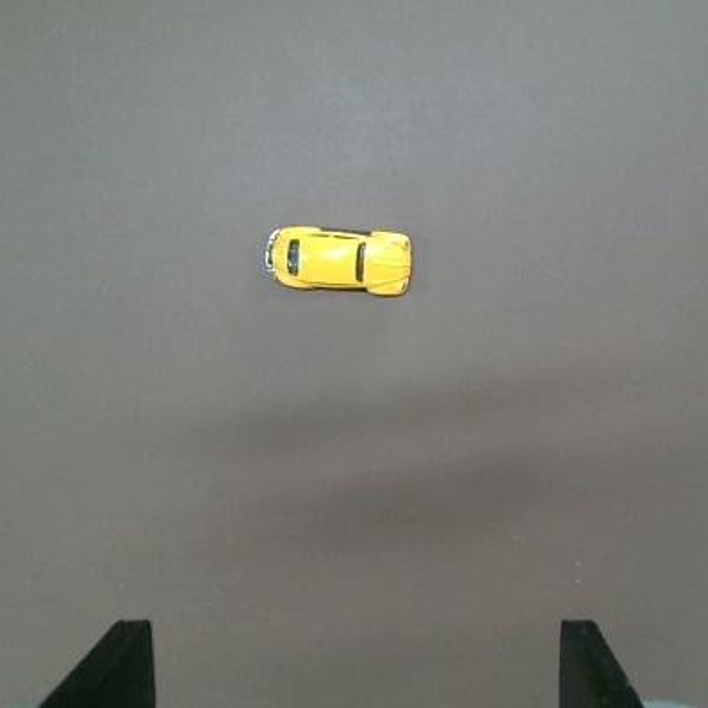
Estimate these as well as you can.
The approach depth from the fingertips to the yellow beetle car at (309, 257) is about 35 cm.
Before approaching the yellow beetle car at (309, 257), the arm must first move 6 cm to the left and 12 cm up.
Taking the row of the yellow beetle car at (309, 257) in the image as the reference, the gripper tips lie below it.
